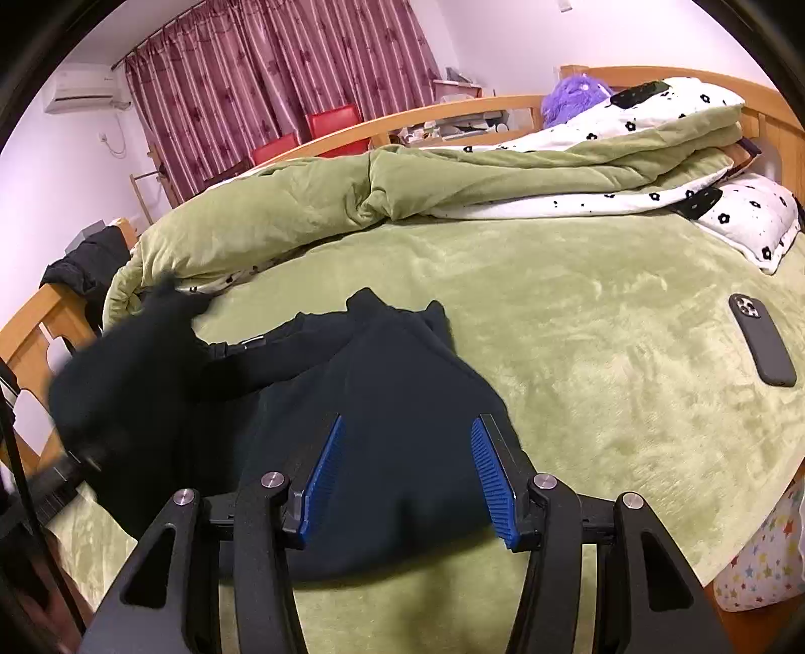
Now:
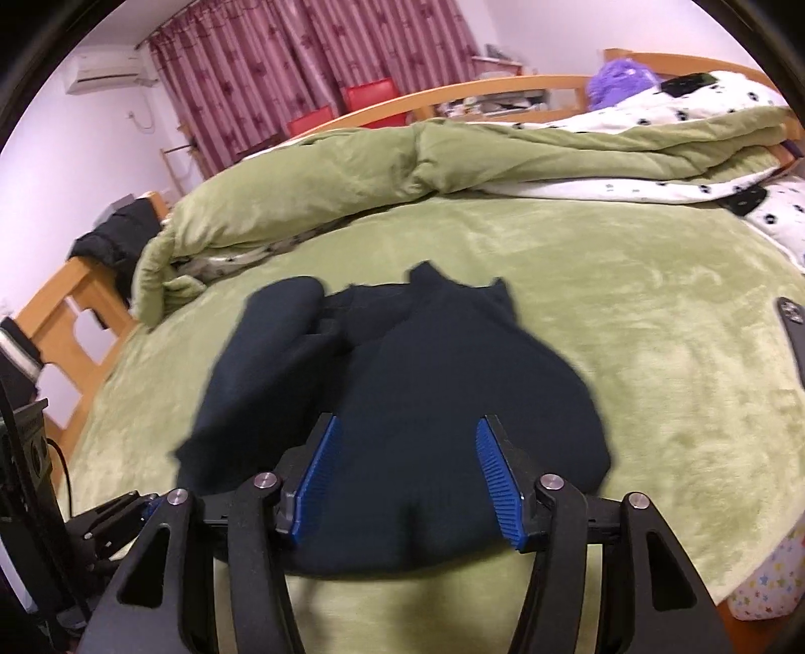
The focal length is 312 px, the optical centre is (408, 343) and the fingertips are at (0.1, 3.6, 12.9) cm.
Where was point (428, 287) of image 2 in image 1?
[367, 314]
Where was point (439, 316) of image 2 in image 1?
[377, 341]
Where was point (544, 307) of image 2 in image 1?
[480, 326]
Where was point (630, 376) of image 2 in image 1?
[564, 388]
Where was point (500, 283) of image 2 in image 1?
[437, 306]
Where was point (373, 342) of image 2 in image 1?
[319, 367]
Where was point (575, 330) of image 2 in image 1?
[509, 347]
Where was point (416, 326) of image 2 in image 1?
[354, 352]
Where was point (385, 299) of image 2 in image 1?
[330, 326]
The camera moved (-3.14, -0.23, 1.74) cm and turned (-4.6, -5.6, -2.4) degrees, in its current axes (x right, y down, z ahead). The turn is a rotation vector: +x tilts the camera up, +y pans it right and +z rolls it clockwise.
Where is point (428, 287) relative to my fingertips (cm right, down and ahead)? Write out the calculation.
In image 1: (367, 314)
Lens distortion: small
Corrected for the turn = (367, 314) rotated by (4.6, 5.6, 2.4) degrees = (399, 288)
Parallax in x = 399 - 428 = -29 px
Pixels from centre = 399 - 408 = -9 px
Depth = (focal length × move right - pixels from centre × move ahead) / parallax = (312 × (-3.14) - (-9) × 1.74) / (-29) = (-979.68 - (-15.66)) / (-29) = -964.02 / (-29) = 33.2 cm
Right of the camera = (x - centre x) × depth / focal length = (428 - 408) × 33.2 / 312 = 2.1 cm
Down from the camera = (y - centre y) × depth / focal length = (287 - 343) × 33.2 / 312 = -6.0 cm
Offset = (right, down, depth) - fingertips = (2.1, -6.0, 33.2) - (0.1, 3.6, 12.9) = (2.0, -9.6, 20.3) cm
Between the fingers? no
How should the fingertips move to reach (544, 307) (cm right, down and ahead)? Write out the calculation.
In image 1: (480, 326)
Lens distortion: too large to triangulate
Depth by eye ≈ 30.4 cm
Right of the camera ≈ 14.2 cm
Down from the camera ≈ -3.8 cm
Offset = (right, down, depth) - fingertips = (14.2, -3.8, 30.4) - (0.1, 3.6, 12.9) = (14.1, -7.4, 17.5) cm
Between the fingers? no
